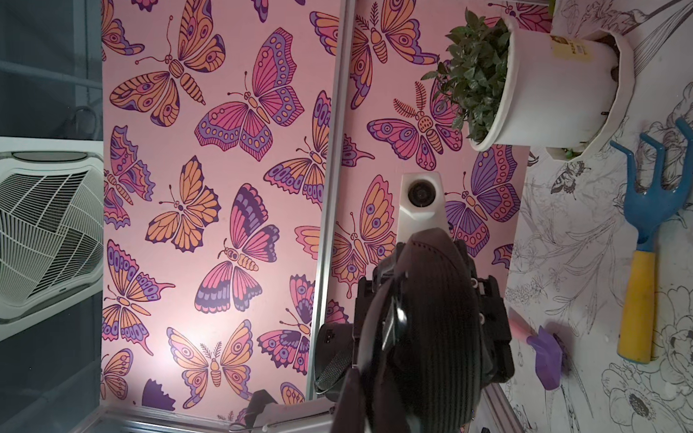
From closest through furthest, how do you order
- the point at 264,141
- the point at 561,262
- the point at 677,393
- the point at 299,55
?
the point at 677,393
the point at 561,262
the point at 299,55
the point at 264,141

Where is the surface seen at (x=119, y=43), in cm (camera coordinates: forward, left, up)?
(71.2, 49.6, 35.6)

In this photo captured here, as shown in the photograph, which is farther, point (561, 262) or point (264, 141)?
point (264, 141)

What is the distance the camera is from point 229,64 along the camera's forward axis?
688 millimetres

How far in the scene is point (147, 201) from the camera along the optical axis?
776 millimetres

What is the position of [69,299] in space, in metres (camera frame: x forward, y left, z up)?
(2.095, 1.733, -0.482)

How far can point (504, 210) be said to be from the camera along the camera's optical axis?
0.664 metres

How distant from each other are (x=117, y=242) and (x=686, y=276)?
1.021m

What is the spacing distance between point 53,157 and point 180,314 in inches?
66.32

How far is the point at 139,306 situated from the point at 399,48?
2.784 feet

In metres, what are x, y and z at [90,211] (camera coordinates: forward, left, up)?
(2.110, 1.629, 0.036)

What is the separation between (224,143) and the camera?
723 millimetres

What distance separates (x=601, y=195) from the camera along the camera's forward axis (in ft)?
1.225

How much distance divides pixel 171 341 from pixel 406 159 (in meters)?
0.724

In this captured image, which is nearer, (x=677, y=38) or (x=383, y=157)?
(x=677, y=38)

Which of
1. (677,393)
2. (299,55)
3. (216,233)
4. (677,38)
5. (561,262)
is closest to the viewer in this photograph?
(677,393)

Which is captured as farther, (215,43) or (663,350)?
(215,43)

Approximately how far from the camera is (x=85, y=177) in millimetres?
2052

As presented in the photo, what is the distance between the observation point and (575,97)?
359 millimetres

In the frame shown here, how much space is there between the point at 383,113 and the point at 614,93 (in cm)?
40.0

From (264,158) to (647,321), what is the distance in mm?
677

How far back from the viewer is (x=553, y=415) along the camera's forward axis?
0.428 metres

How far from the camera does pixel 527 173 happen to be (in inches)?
22.39
